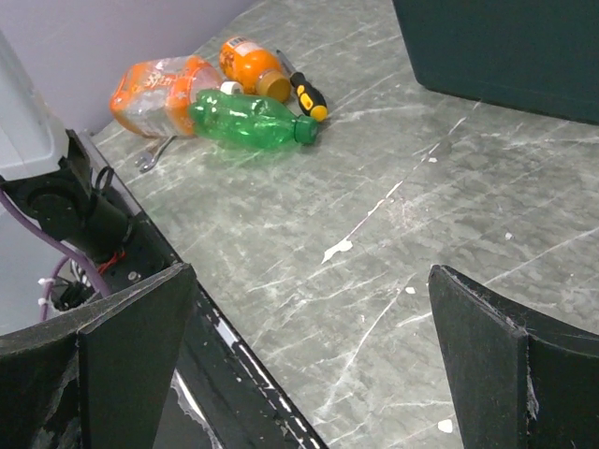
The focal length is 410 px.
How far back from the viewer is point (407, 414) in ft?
0.959

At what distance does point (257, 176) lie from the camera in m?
0.490

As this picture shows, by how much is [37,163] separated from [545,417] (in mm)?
431

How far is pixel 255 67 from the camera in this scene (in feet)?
1.736

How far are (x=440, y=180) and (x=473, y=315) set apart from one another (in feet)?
1.006

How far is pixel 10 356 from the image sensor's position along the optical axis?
0.224 ft

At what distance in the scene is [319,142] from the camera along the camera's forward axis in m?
0.479

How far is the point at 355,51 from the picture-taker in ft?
1.793

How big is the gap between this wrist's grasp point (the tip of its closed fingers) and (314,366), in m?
0.216

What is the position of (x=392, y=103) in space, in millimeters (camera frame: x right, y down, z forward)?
(110, -142, 468)

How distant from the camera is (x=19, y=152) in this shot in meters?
0.371

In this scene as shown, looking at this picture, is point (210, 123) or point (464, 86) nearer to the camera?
point (464, 86)

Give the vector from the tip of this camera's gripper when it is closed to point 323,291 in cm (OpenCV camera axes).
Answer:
(1.8, 4.3, 22.4)

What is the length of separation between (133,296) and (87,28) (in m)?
0.676

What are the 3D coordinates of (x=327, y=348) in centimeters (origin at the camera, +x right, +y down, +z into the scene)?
(2.4, 10.5, 34.4)

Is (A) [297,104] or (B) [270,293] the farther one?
(A) [297,104]

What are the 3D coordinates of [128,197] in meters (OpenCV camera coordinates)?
(-0.231, -0.036, 0.566)

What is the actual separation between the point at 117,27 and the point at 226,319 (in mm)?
526

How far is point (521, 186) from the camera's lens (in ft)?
1.146

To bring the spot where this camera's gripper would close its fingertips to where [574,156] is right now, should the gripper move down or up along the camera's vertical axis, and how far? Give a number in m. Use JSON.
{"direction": "up", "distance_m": 0.079}

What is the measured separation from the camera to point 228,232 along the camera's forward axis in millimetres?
460

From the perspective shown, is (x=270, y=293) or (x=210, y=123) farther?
(x=210, y=123)

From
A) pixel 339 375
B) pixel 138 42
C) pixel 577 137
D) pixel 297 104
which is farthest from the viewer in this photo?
pixel 138 42

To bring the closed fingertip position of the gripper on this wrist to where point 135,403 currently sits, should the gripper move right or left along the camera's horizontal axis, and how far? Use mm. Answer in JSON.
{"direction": "left", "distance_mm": 47}

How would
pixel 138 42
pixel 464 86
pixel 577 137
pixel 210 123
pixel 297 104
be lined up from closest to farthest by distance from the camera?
pixel 577 137 < pixel 464 86 < pixel 210 123 < pixel 297 104 < pixel 138 42

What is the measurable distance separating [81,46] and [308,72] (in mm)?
362

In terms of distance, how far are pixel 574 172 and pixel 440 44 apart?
173 mm
